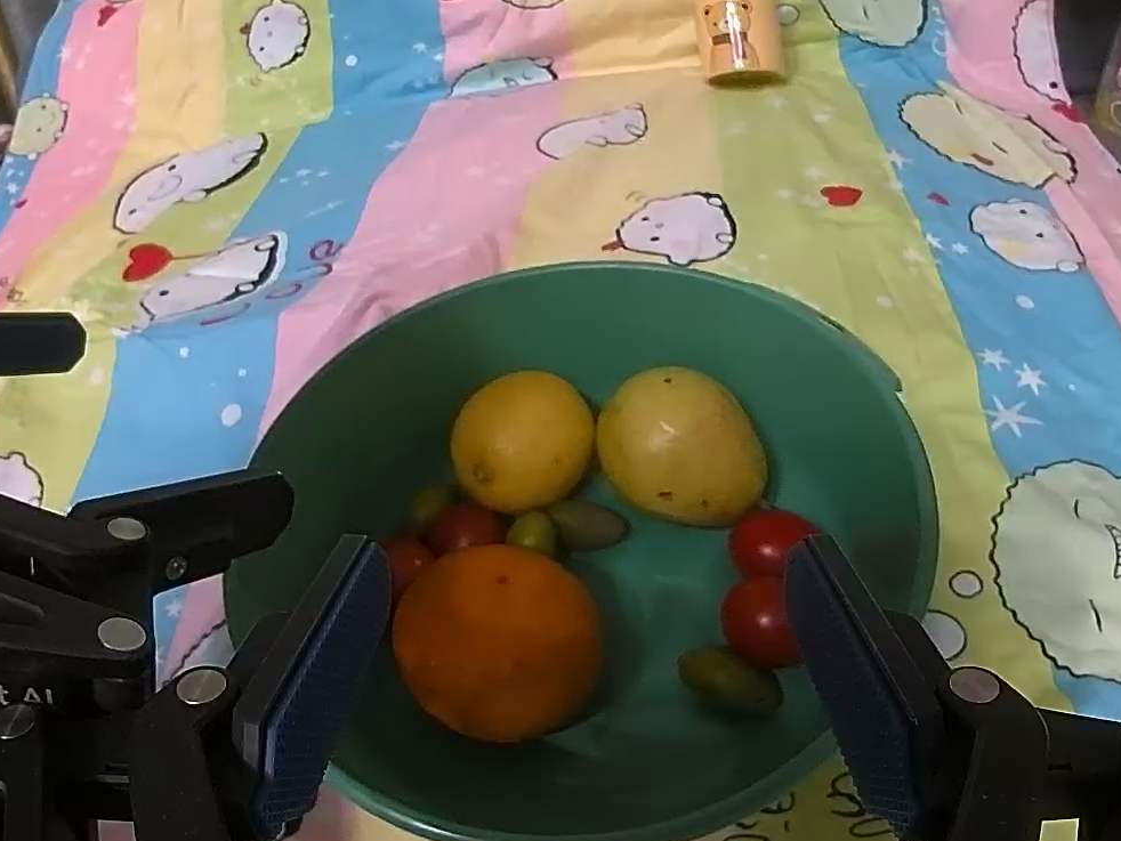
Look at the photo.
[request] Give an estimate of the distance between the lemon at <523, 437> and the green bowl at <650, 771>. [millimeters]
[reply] About 125 mm, straight-line.
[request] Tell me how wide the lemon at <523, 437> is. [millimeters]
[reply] That'd be about 54 mm.
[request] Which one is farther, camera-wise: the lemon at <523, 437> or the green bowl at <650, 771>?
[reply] It would be the lemon.
